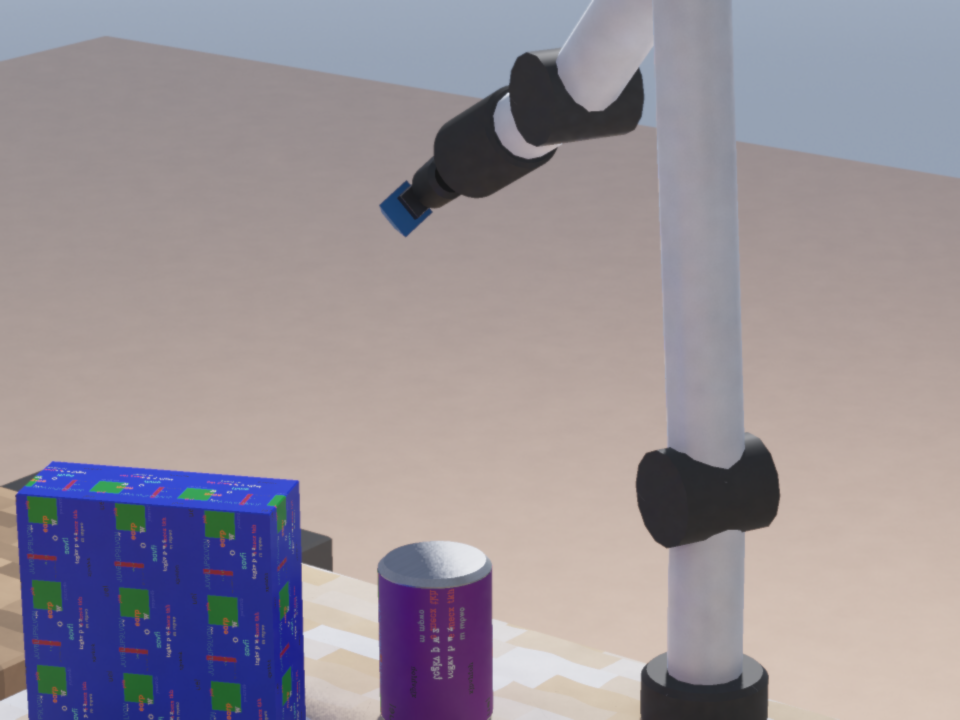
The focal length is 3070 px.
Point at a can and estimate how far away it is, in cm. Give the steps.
Position in the image: (435, 632)
Endpoints: (378, 630), (492, 630)
Size in the image = 492 − 378 = 114 px
True size ≈ 7.3 cm
Distance = focal length × true size ÷ size in the image = 3070 × 7.3 ÷ 114 = 196.6 cm
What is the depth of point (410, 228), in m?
2.19
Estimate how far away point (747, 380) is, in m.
5.28
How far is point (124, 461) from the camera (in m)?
4.92
